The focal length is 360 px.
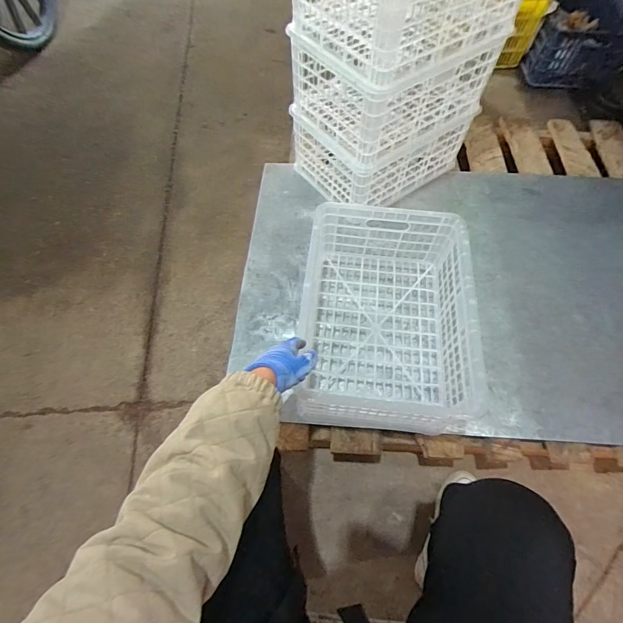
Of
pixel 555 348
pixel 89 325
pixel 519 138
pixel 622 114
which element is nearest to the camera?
pixel 555 348

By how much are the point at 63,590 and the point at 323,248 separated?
2.403 ft

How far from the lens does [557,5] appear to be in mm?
1297

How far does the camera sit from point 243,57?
148.9 cm

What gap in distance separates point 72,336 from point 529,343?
1.158 meters

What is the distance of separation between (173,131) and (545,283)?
4.111ft

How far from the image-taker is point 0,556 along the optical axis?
71.8cm

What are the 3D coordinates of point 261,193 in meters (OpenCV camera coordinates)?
(-0.140, -0.333, 1.023)

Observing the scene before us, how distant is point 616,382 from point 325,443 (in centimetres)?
63.6

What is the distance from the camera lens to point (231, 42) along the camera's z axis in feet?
4.909

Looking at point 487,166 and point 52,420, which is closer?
point 52,420

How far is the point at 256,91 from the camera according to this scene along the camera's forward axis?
1.408m

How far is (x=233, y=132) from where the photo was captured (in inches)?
49.12

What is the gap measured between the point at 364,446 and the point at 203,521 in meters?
0.449

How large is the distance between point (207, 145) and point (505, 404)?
1.156 m

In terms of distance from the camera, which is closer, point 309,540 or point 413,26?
point 413,26

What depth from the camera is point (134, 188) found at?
1.207m

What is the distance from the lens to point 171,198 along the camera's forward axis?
1158 mm

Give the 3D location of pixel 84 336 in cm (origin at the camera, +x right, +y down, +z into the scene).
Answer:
(-60.8, 6.8, 97.2)

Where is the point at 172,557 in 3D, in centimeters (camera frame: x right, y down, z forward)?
(-10.7, 18.9, 27.8)

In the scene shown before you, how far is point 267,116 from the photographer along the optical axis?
1330mm

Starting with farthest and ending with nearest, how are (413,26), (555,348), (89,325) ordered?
(89,325) > (555,348) > (413,26)

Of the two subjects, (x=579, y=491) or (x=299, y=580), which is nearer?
(x=299, y=580)
